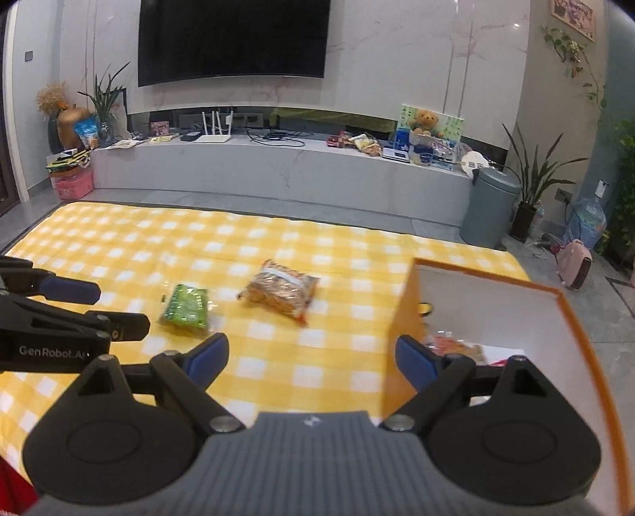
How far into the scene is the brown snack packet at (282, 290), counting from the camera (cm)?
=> 36.5 centimetres
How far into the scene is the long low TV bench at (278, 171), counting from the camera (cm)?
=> 152.0 centimetres
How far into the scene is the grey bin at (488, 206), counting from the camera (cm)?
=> 126.6 centimetres
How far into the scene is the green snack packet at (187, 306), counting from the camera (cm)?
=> 32.7 centimetres
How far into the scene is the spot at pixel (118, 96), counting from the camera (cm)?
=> 149.4 centimetres
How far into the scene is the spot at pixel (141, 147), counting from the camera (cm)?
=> 149.2 centimetres
